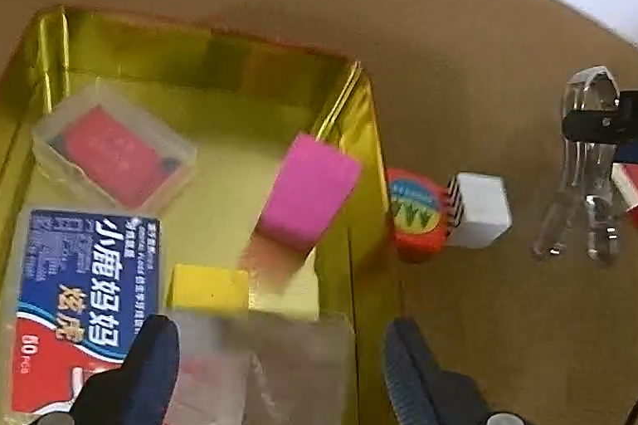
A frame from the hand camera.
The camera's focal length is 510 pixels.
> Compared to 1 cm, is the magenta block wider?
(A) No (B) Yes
(B) Yes
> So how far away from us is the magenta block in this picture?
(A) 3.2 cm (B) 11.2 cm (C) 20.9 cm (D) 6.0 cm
(C) 20.9 cm
